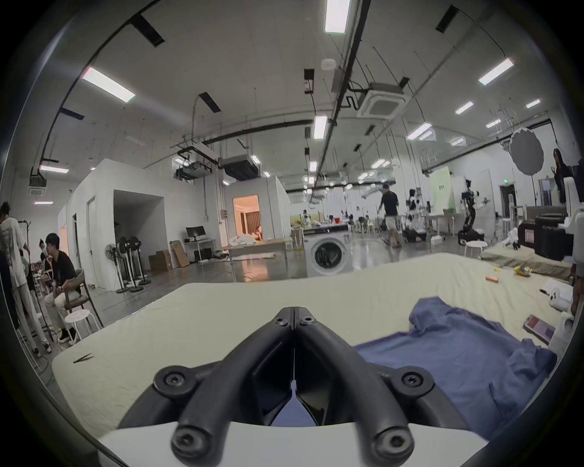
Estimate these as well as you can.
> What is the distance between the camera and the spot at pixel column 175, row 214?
5.04 m
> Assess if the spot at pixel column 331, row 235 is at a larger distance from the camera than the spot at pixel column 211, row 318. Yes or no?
yes
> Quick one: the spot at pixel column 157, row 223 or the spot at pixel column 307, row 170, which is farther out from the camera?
the spot at pixel column 307, row 170
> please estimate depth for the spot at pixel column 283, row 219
7.46 m
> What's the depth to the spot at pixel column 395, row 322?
0.44 m
